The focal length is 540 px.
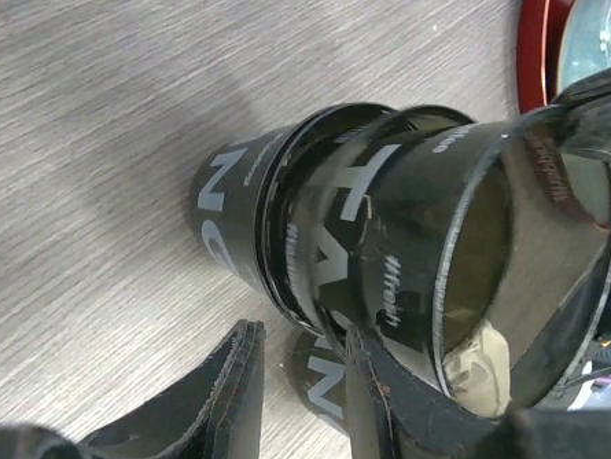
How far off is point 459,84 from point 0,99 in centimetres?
29.9

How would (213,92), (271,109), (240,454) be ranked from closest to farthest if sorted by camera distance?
(240,454) → (213,92) → (271,109)

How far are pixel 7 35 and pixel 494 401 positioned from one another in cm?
22.3

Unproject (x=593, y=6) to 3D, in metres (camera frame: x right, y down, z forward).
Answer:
(0.239, -0.184, 0.450)

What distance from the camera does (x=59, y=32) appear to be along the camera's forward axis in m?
0.229

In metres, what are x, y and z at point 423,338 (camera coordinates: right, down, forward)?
(0.028, 0.026, 0.125)

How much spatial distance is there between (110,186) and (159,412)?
179 mm

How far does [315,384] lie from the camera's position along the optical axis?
0.915ft

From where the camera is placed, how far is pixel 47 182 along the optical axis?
0.227 meters

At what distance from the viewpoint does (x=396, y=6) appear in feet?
1.158

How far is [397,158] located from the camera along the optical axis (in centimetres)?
14.8

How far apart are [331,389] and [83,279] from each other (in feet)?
0.422

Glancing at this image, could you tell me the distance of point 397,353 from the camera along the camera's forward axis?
0.444 ft

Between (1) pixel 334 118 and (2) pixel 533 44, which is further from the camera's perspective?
(2) pixel 533 44

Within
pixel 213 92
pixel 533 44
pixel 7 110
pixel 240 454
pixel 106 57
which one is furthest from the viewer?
pixel 533 44

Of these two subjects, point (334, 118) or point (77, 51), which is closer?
point (334, 118)

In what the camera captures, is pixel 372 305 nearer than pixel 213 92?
Yes

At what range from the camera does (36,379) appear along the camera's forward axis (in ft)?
0.740

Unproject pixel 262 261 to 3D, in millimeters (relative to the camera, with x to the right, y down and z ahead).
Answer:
(-14, 11, 183)

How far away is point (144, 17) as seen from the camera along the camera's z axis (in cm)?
25.1

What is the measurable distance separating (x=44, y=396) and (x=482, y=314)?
0.602 ft

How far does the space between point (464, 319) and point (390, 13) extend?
0.242 meters

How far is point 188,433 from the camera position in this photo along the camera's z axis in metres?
0.071
